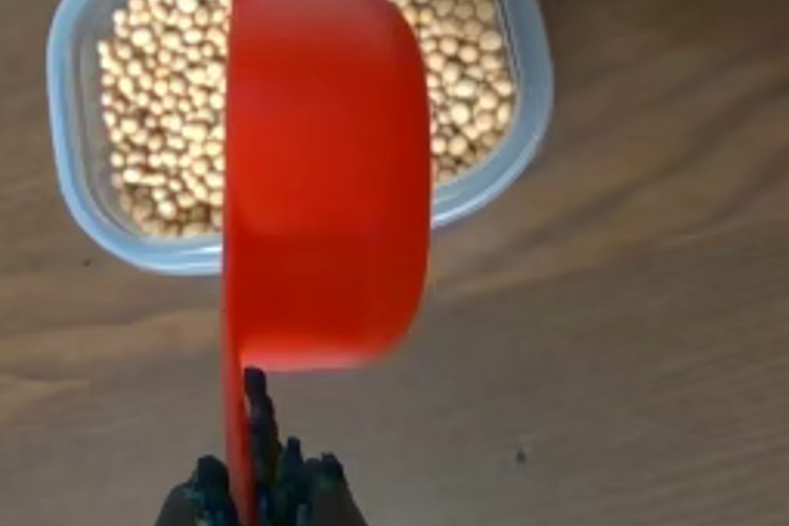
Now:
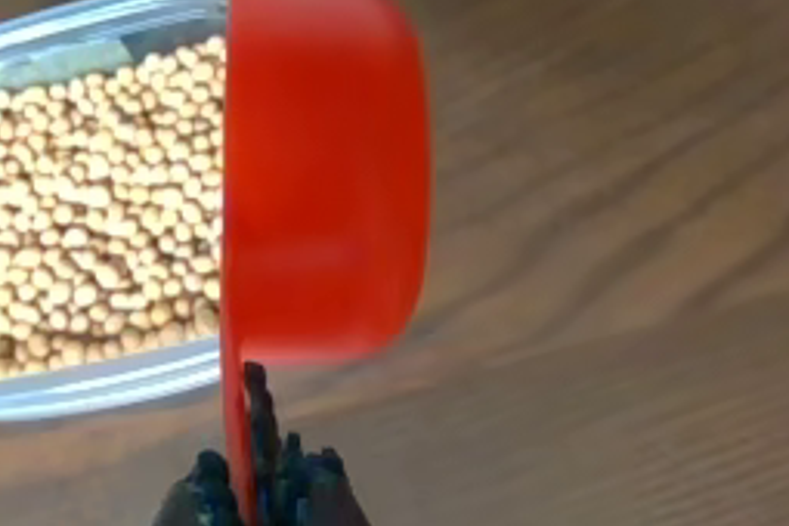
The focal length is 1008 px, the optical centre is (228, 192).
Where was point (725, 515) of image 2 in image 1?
out of view
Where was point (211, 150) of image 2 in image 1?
hidden
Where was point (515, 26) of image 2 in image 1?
out of view
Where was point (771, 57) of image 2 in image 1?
out of view
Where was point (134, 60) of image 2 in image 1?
out of view
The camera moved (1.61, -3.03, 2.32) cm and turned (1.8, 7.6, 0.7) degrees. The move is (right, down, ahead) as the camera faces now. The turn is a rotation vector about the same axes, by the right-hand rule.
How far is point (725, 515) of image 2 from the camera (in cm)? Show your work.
Match in image 1: out of view, so can't triangulate
Estimated depth ≈ 31.1 cm
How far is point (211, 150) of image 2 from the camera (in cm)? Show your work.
Match in image 1: hidden, so can't triangulate
Estimated depth ≈ 31.3 cm
